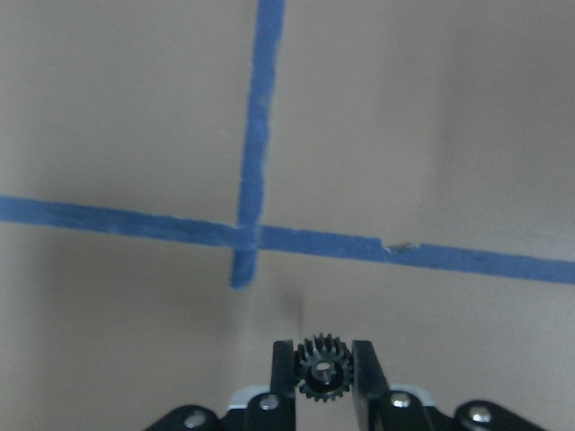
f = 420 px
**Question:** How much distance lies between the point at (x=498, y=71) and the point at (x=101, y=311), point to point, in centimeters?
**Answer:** approx. 18.6 cm

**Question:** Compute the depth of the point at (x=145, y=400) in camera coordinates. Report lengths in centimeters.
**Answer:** approx. 17.8 cm

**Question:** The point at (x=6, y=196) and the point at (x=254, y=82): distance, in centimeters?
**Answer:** approx. 10.6 cm

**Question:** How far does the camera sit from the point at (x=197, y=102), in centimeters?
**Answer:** approx. 15.9 cm

